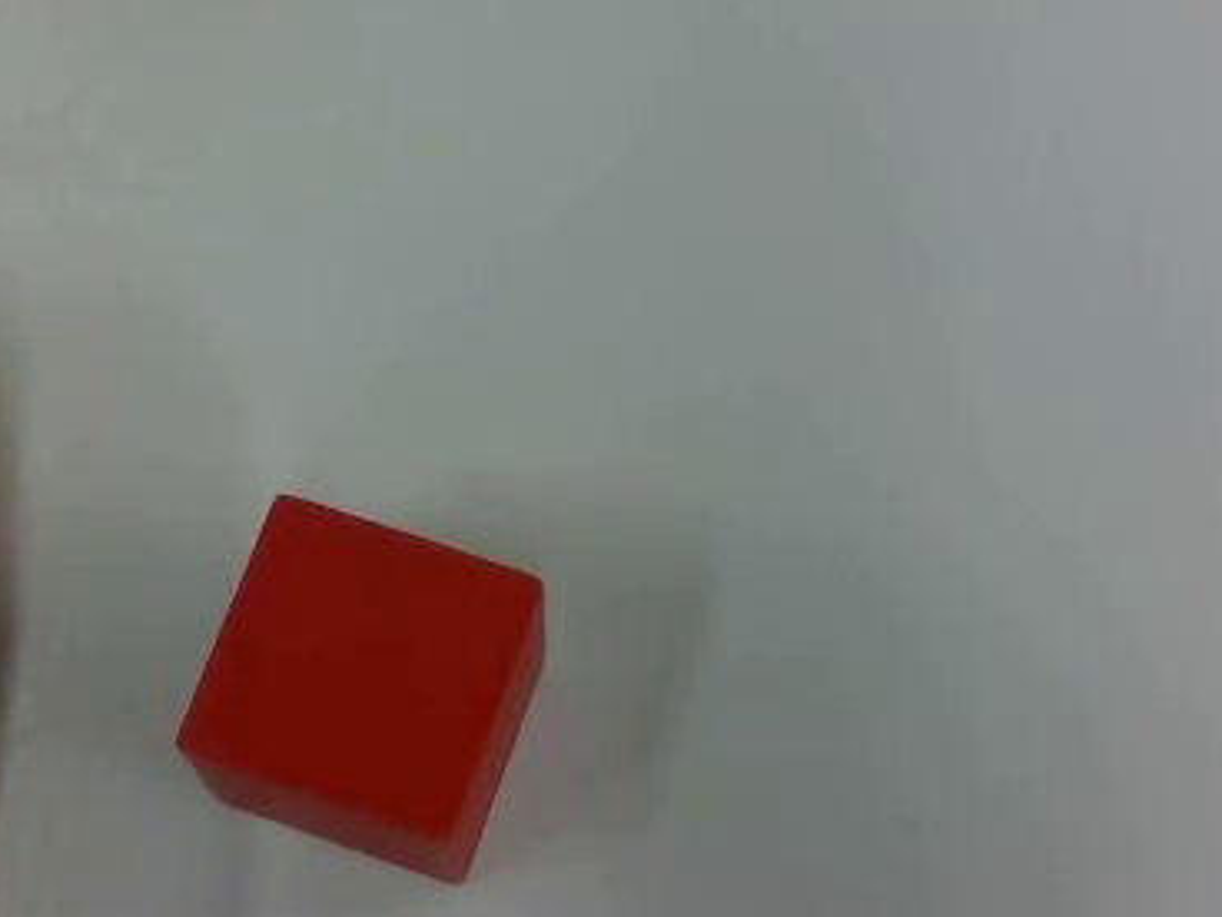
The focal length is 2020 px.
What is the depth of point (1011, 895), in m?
0.37
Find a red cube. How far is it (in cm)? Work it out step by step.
Location: (376, 666)
Opposite edges: (312, 833), (417, 539)
Span in the image = sqrt((417 - 312)**2 + (833 - 539)**2) = 312 px
True span ~ 5.7 cm
Distance from the camera = focal length * true span / span in the image = 2020 * 5.7 / 312 = 36.9 cm
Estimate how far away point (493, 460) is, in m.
0.40
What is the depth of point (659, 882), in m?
0.37
